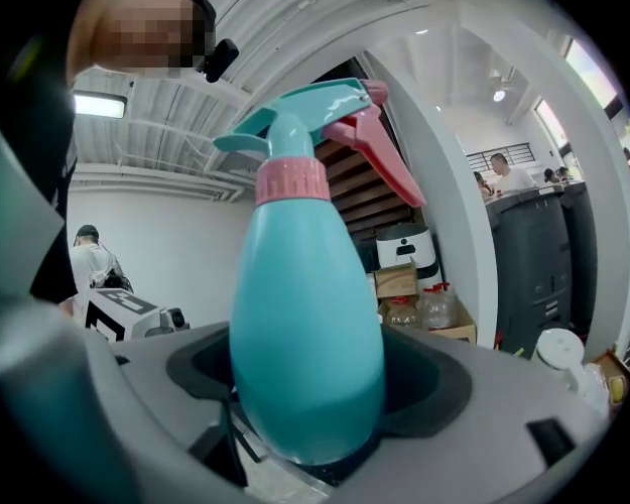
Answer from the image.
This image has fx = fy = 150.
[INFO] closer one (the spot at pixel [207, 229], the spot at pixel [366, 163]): the spot at pixel [366, 163]
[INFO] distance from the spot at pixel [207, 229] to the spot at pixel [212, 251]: 0.36 meters
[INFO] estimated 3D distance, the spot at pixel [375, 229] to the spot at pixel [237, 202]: 2.47 meters
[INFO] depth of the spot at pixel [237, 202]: 2.53 meters
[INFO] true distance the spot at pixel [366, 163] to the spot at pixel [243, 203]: 2.22 meters
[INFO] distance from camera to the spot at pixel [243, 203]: 2.63 meters
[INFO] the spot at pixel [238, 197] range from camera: 2.56 meters
